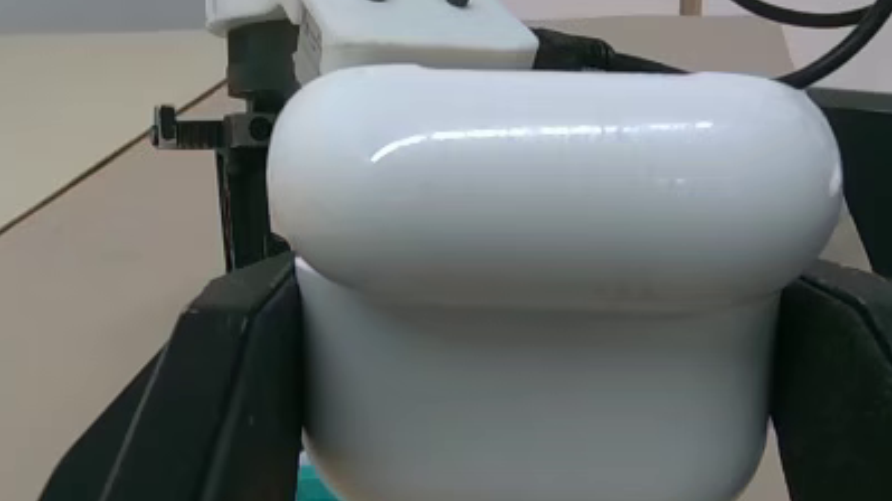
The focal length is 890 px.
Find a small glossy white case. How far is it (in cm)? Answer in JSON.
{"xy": [553, 298], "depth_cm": 8.1}
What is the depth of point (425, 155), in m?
0.077
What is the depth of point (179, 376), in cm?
7.2
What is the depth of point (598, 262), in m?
0.077
